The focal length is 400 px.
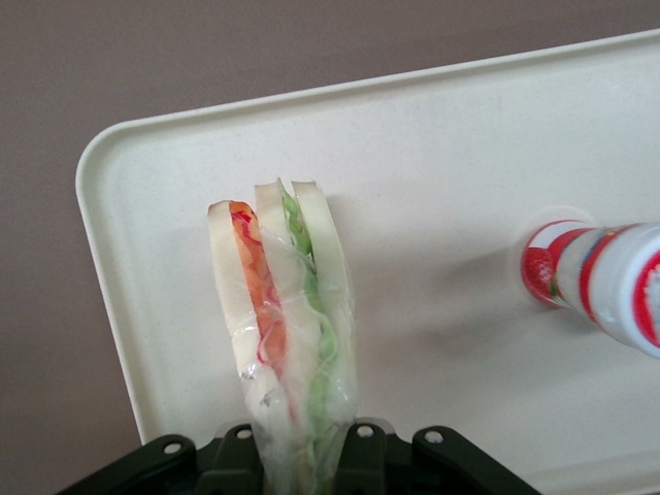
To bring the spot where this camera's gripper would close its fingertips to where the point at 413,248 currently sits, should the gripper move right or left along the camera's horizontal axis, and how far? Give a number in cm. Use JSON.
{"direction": "right", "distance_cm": 5.8}

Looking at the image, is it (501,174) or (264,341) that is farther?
(501,174)

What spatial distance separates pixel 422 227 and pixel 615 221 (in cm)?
11.5

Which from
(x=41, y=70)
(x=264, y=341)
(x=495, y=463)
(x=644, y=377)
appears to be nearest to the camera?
(x=495, y=463)

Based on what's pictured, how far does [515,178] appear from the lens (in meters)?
0.226

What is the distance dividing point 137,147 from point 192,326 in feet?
0.336

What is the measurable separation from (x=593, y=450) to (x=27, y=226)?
0.361 m

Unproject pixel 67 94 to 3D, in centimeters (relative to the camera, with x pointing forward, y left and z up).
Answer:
(21.3, 14.2, 8.5)

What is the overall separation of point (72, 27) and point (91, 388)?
199mm

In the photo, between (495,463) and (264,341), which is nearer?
(495,463)

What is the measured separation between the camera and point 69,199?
219 mm

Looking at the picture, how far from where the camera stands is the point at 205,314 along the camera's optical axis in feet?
0.744

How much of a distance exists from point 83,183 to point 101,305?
69mm

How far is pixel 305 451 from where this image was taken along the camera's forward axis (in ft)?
0.354

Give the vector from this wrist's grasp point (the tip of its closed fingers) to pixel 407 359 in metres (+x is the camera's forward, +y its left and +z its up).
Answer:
(0.072, -0.056, -0.010)

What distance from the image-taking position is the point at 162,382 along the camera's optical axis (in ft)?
0.754

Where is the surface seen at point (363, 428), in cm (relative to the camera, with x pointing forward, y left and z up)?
(11.8, -0.9, -5.2)

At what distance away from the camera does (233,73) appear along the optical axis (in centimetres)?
21.4

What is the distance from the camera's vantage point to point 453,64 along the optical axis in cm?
21.9

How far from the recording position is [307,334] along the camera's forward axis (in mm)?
122

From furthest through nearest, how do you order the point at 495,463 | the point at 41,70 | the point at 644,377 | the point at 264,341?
the point at 644,377, the point at 41,70, the point at 264,341, the point at 495,463

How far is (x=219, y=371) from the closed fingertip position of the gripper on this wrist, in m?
0.088

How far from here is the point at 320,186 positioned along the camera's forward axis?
0.221 metres

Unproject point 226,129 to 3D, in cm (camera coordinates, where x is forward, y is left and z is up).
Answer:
(21.6, 5.8, 6.7)

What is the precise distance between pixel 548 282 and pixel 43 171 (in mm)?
278

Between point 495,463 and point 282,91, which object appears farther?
point 282,91

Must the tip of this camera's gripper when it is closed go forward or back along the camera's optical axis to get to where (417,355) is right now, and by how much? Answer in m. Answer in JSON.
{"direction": "forward", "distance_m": 0.073}
